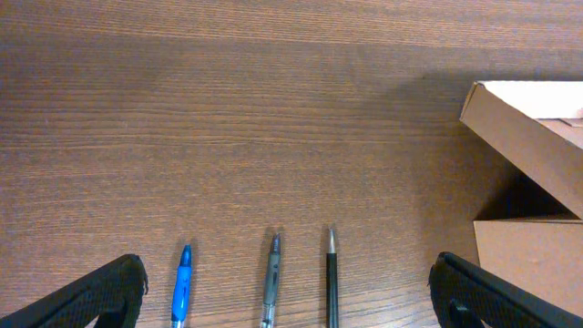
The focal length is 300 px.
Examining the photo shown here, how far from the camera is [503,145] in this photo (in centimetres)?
24.6

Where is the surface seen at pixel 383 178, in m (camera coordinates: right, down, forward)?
(0.086, 0.013, 0.281)

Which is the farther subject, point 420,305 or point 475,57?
point 475,57

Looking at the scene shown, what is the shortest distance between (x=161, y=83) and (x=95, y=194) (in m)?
0.111

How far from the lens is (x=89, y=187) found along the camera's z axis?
0.244 meters

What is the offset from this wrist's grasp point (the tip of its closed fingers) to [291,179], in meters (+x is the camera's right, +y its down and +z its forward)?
(0.001, -0.020, 0.173)

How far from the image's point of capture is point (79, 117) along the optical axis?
25.3cm

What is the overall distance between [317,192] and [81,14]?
27.2 cm

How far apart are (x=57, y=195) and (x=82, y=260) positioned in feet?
0.186

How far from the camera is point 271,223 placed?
25.9 cm

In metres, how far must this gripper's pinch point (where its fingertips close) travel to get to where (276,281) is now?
0.161

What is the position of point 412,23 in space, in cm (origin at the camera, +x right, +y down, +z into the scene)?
(13.0, -15.3, 31.8)

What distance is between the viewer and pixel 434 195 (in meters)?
0.285

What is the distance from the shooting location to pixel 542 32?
34.1 centimetres

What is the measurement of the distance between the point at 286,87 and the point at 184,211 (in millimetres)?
146

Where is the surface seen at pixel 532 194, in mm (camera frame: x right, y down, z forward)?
(246, 30, 300)

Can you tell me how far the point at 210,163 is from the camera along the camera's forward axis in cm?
26.1

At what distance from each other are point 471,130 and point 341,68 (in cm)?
15.0

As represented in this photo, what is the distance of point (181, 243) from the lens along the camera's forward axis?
246 mm

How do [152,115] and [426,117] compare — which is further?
[426,117]

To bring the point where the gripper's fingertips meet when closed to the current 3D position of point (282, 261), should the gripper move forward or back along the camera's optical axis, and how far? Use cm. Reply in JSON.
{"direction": "forward", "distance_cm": 16.0}

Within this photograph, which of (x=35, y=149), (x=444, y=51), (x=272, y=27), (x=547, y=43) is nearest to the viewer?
(x=35, y=149)

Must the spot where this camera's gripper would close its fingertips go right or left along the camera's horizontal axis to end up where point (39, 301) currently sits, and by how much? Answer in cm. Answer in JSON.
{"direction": "left", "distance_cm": 5.4}

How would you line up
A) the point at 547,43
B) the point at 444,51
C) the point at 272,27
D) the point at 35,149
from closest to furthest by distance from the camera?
1. the point at 35,149
2. the point at 272,27
3. the point at 444,51
4. the point at 547,43

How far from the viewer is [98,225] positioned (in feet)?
0.787

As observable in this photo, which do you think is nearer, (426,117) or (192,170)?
(192,170)

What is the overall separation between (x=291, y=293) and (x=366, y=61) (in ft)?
0.767
